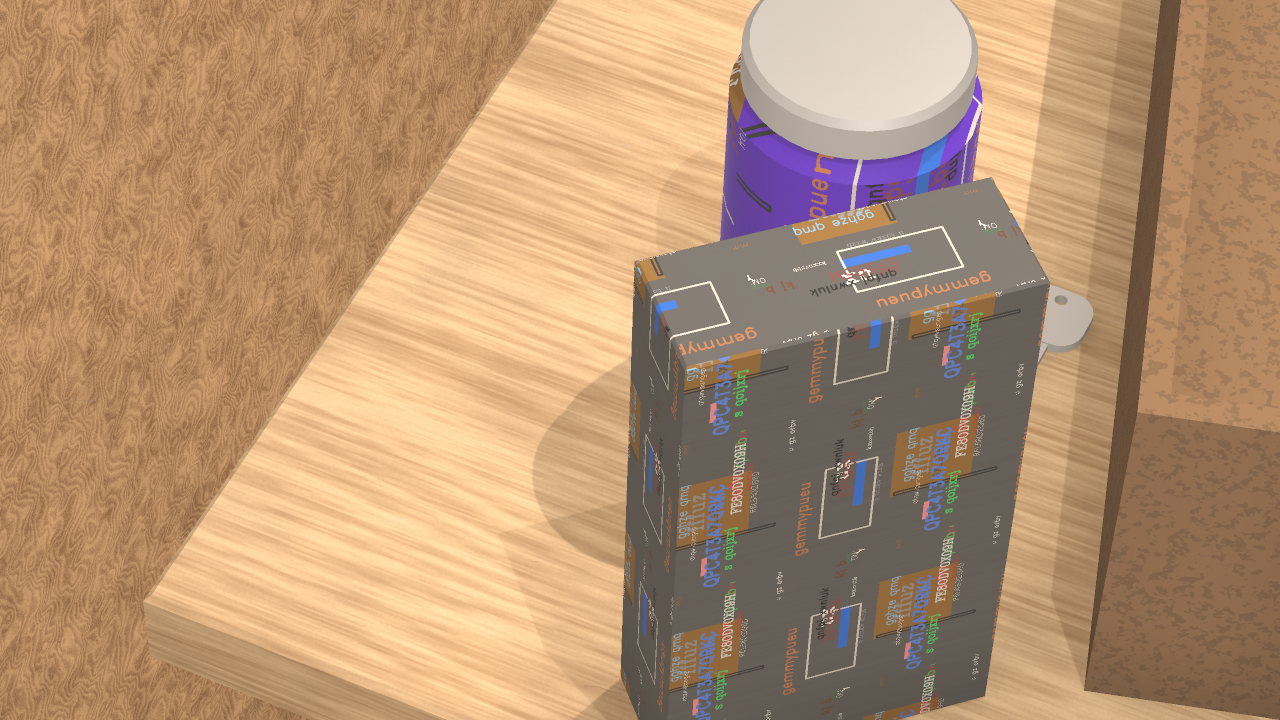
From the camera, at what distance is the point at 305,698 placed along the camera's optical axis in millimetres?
1059

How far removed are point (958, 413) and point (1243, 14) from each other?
1.079 ft

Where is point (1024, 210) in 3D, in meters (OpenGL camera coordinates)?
(0.119, 0.046, -1.164)

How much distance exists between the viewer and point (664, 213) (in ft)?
3.805

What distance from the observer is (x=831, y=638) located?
995 millimetres

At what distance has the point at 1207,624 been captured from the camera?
101.3 cm

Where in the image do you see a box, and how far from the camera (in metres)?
(827, 461), 0.936 metres

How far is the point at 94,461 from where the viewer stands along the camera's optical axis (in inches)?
54.33

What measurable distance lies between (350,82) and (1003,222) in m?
0.612

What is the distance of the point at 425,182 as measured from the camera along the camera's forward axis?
162.0 centimetres

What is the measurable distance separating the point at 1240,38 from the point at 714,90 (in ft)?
0.564

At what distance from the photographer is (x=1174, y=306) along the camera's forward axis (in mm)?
978

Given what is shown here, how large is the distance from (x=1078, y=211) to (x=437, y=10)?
18.32 inches

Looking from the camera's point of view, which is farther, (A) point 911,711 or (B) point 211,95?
(B) point 211,95

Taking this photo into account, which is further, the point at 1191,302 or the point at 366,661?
the point at 1191,302

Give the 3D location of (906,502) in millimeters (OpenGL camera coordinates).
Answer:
(68, -36, -960)

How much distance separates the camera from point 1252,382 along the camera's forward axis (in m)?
1.116

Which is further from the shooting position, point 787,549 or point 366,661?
point 366,661
